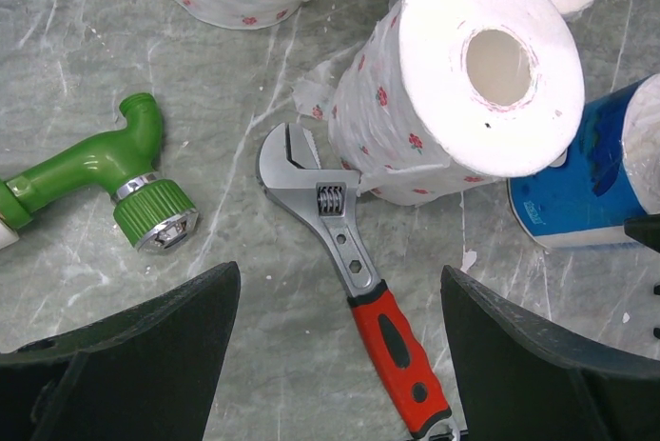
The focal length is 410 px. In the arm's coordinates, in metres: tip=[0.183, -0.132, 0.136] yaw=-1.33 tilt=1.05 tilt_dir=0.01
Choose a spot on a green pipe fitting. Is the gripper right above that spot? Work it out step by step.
Green pipe fitting: at (108, 161)
Spot straight below the gripper: (272, 273)
Error right in the image: about -0.095 m
Error up in the image: about 0.058 m
Image right, in the arm's axes = (cos(yaw), sin(yaw)) = (cos(-1.33), sin(-1.33)) = (0.238, -0.971)
Image up, in the arm's axes = (-sin(yaw), cos(yaw)) = (0.971, 0.238)
Move = error right * image right + error up * image up = -0.095 * (0.238, -0.971) + 0.058 * (0.971, 0.238) = (0.034, 0.106) m
New position = tip + move = (0.183, -0.132) + (0.034, 0.106) = (0.217, -0.026) m
Distance to move = sqrt(0.034^2 + 0.106^2) = 0.111 m
Lined up (within 0.02 m)? 0.111 >= 0.02, so no
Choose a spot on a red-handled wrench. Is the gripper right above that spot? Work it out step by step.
Red-handled wrench: at (310, 190)
Spot straight below the gripper: (272, 273)
Error right in the image: about 0.019 m
Error up in the image: about 0.054 m
Image right, in the arm's axes = (cos(yaw), sin(yaw)) = (cos(-1.33), sin(-1.33)) = (0.238, -0.971)
Image up, in the arm's axes = (-sin(yaw), cos(yaw)) = (0.971, 0.238)
Move = error right * image right + error up * image up = 0.019 * (0.238, -0.971) + 0.054 * (0.971, 0.238) = (0.057, -0.006) m
New position = tip + move = (0.183, -0.132) + (0.057, -0.006) = (0.240, -0.138) m
Distance to move = sqrt(0.057^2 + (-0.006)^2) = 0.057 m
Lined up (within 0.02 m)? 0.057 >= 0.02, so no
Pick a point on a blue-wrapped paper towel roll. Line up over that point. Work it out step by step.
Blue-wrapped paper towel roll: at (651, 123)
Spot straight below the gripper: (272, 273)
Error right in the image: about 0.210 m
Error up in the image: about 0.096 m
Image right, in the arm's axes = (cos(yaw), sin(yaw)) = (cos(-1.33), sin(-1.33)) = (0.238, -0.971)
Image up, in the arm's axes = (-sin(yaw), cos(yaw)) = (0.971, 0.238)
Move = error right * image right + error up * image up = 0.210 * (0.238, -0.971) + 0.096 * (0.971, 0.238) = (0.143, -0.181) m
New position = tip + move = (0.183, -0.132) + (0.143, -0.181) = (0.326, -0.313) m
Distance to move = sqrt(0.143^2 + (-0.181)^2) = 0.231 m
Lined up before the move (within 0.02 m)? 0.231 >= 0.02, so no
